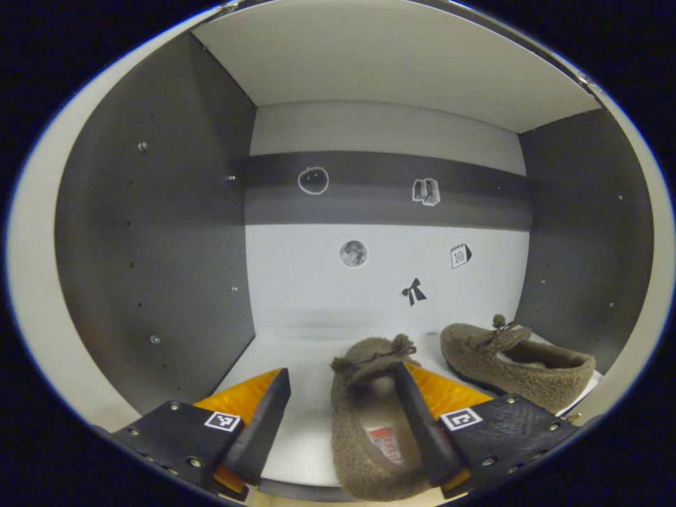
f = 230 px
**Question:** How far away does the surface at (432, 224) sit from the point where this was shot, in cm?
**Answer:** 32.1 cm

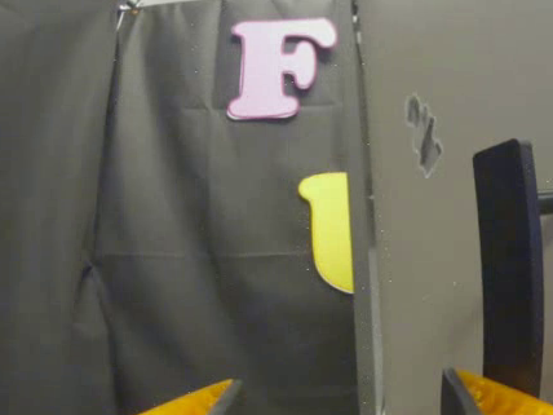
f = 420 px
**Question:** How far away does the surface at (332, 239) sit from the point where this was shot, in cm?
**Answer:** 89.3 cm

